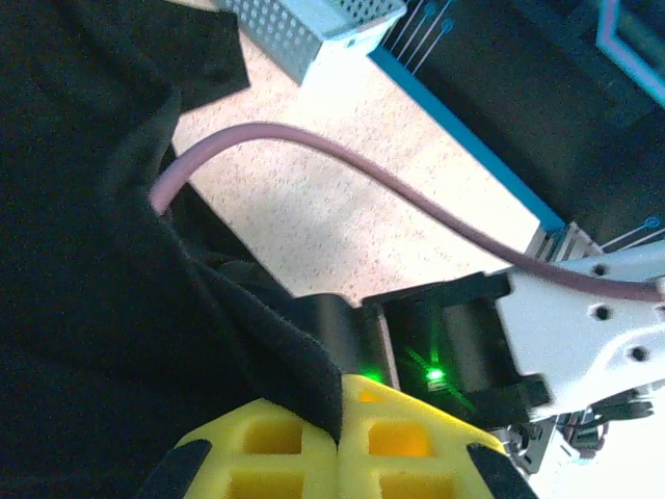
range to the spot at (72, 68): 40.7 centimetres
proximity winner the spot at (365, 287) vs the spot at (474, 47): the spot at (365, 287)
distance from camera to the spot at (327, 76): 58.5 centimetres
Euclidean distance the spot at (327, 76) to the spot at (389, 31): 17.4 centimetres
the spot at (389, 31) depth from viewpoint: 67.1 centimetres
